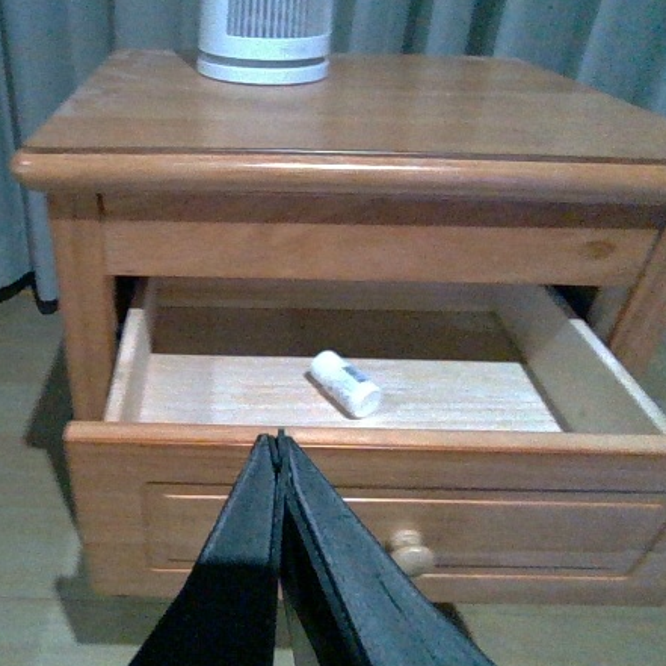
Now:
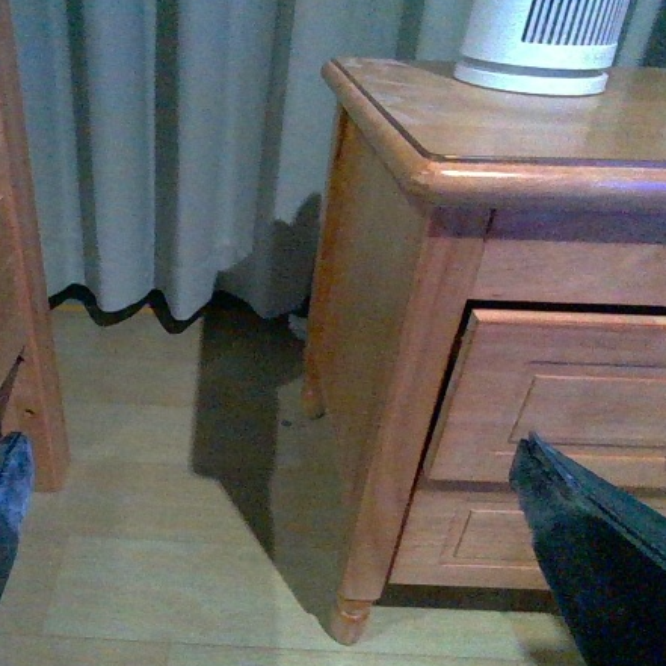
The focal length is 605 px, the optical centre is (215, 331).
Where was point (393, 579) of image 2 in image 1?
hidden
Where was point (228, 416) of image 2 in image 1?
hidden
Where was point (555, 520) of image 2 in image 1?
on the gripper
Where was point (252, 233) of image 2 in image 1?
hidden
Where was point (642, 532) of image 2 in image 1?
on the gripper
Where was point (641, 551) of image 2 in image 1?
on the gripper
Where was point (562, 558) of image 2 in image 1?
on the gripper
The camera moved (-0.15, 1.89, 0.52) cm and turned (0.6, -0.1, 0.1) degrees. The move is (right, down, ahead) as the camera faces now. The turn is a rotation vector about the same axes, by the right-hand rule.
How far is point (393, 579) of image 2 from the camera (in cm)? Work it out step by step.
Match in image 1: hidden, so can't triangulate
Depth: about 53.8 cm
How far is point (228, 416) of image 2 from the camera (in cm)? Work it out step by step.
Match in image 1: hidden, so can't triangulate
Depth: about 89.4 cm
